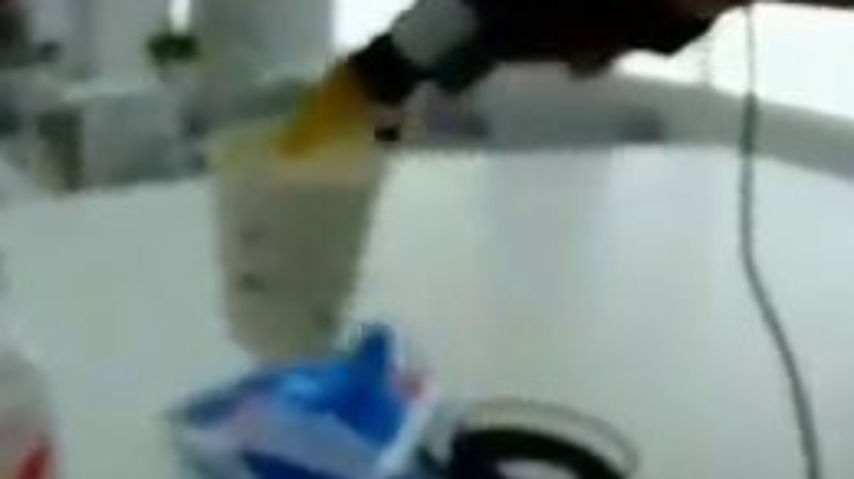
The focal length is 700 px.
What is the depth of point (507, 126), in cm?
168.5
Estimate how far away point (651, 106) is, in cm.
275.8
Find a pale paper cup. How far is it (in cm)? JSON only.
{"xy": [293, 211], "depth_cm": 24.5}
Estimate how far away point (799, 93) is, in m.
2.212
